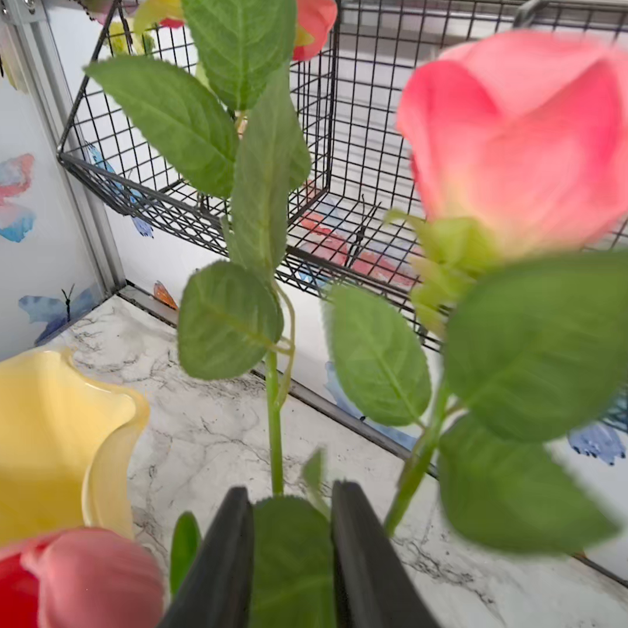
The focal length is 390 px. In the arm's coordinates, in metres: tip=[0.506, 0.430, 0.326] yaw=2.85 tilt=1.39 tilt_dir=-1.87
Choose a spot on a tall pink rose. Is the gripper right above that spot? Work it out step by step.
Tall pink rose: pixel (270, 194)
Spot straight below the gripper: (285, 513)
Offset right in the image ≈ -0.006 m
Offset up in the image ≈ 0.068 m
Image right, in the arm's axes = (cos(yaw), sin(yaw)) = (cos(2.85), sin(2.85)) = (-0.958, 0.287)
Image up, in the arm's axes = (-sin(yaw), cos(yaw)) = (-0.287, -0.958)
Move = offset right * image right + offset up * image up = -0.006 * (-0.958, 0.287) + 0.068 * (-0.287, -0.958) = (-0.014, -0.067) m
New position = tip + move = (0.506, 0.430) + (-0.014, -0.067) = (0.492, 0.363) m
Distance to move = sqrt((-0.014)^2 + (-0.067)^2) = 0.068 m
Lined up (within 0.02 m)? 0.068 >= 0.02, so no
